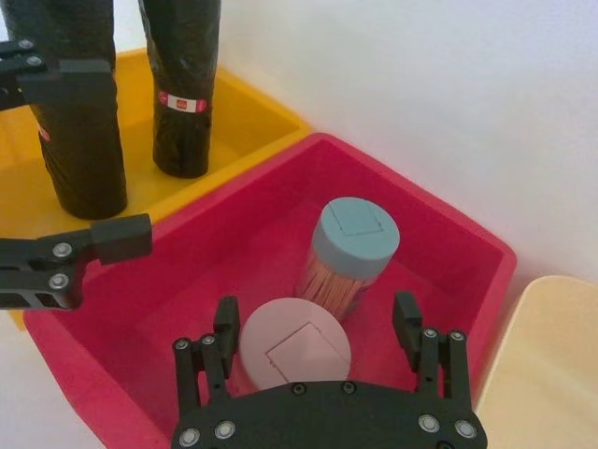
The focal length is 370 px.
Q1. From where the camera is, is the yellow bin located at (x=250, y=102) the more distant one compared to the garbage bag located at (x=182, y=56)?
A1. Yes.

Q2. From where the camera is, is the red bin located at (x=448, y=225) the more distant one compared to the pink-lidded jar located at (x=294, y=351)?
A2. Yes.

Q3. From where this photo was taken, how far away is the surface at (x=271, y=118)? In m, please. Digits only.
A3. 0.307

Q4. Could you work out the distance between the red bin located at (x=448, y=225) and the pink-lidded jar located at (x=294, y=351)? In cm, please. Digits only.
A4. 16.3

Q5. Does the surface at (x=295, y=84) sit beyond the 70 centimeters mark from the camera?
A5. No.

